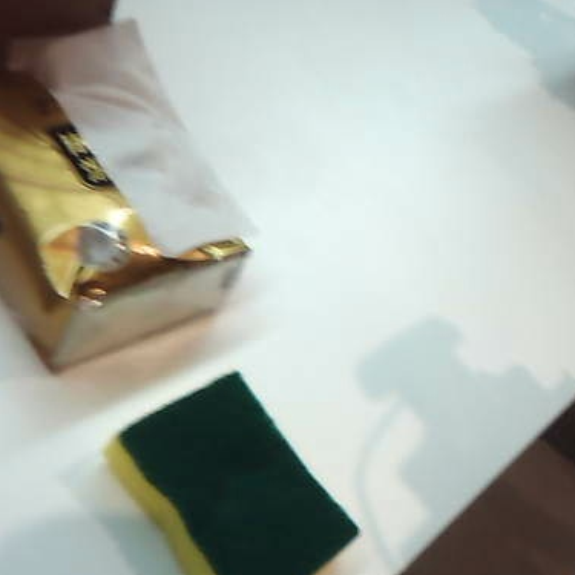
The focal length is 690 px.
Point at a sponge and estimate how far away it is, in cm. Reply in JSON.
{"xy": [250, 525], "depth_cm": 30.6}
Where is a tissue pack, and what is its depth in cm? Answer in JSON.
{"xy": [55, 235], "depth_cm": 30.1}
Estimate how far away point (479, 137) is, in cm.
64.0
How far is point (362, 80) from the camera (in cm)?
59.3
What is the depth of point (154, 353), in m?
0.36
